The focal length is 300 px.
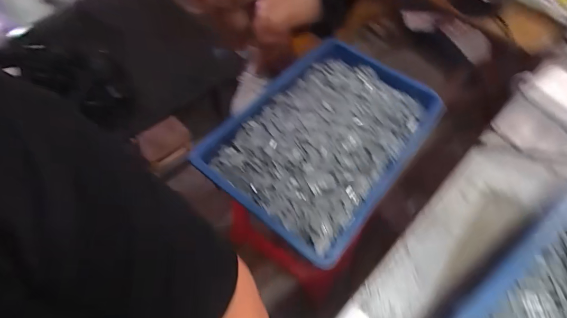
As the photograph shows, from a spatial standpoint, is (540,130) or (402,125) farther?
(402,125)

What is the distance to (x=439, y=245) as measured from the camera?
366 millimetres

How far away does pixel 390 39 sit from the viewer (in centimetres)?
176.8

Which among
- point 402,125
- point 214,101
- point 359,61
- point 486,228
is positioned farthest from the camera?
point 214,101

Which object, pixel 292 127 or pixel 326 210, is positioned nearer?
pixel 326 210

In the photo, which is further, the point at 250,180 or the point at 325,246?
the point at 250,180

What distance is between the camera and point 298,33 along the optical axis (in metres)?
1.124

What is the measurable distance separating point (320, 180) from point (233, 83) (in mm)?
944

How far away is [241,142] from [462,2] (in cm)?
78.4

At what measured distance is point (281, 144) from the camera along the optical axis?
0.568m

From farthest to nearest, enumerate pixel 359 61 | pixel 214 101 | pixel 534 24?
pixel 214 101
pixel 534 24
pixel 359 61

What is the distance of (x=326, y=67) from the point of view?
70.8cm

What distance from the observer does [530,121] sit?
0.463 m

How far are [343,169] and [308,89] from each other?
223 millimetres

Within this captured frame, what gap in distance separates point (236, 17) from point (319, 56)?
61.1cm

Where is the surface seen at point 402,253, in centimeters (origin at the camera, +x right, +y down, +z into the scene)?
(14.2, 11.3, 35.5)

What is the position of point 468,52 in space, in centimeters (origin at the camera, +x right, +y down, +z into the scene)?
(93.8, -53.8, 149.0)

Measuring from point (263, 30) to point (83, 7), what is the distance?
0.491 m

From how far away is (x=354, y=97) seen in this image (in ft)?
2.119

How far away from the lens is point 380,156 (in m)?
0.563

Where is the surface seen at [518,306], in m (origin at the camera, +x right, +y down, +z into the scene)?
(0.241, 0.152, 0.302)

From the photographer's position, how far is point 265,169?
55.3 cm

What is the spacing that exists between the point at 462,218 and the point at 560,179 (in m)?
0.158
